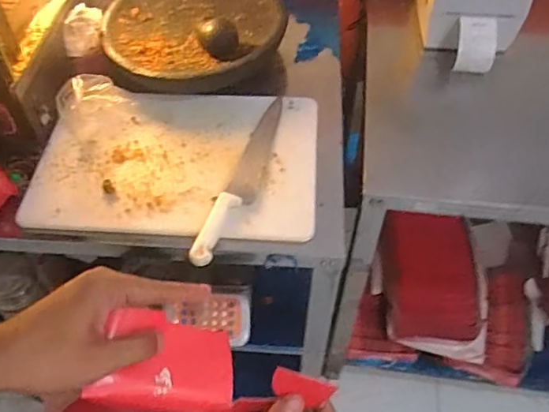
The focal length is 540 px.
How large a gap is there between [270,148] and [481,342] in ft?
2.537

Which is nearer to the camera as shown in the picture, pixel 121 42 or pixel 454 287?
pixel 121 42

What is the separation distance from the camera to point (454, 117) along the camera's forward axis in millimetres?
1306

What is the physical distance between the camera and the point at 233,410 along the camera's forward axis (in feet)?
1.339

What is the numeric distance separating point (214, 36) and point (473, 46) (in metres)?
0.460

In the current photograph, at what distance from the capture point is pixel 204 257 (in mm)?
733

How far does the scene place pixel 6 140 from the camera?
34.22 inches

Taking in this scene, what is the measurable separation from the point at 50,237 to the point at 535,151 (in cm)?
108.0

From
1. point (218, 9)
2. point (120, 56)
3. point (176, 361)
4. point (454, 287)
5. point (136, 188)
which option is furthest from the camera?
point (454, 287)

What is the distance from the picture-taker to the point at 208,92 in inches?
37.89

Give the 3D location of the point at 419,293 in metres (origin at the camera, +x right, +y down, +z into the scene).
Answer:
(0.368, 0.222, 1.387)

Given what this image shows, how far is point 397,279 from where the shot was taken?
56.68 inches

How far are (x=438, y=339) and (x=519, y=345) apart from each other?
0.199 m

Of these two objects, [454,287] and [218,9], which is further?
[454,287]

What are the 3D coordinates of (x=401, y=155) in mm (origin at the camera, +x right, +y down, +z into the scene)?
(323, -130, 1390)

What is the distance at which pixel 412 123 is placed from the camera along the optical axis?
1.341 metres

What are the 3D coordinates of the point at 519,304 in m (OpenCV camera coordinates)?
(0.626, 0.251, 1.404)

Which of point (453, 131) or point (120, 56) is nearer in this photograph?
point (120, 56)

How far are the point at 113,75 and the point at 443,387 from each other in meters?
1.165

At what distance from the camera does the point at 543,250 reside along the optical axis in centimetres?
137.4

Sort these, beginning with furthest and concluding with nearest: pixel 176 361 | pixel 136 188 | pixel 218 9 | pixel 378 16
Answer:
pixel 378 16, pixel 218 9, pixel 136 188, pixel 176 361

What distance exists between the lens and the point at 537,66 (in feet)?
3.932

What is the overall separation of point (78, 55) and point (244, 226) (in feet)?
1.495
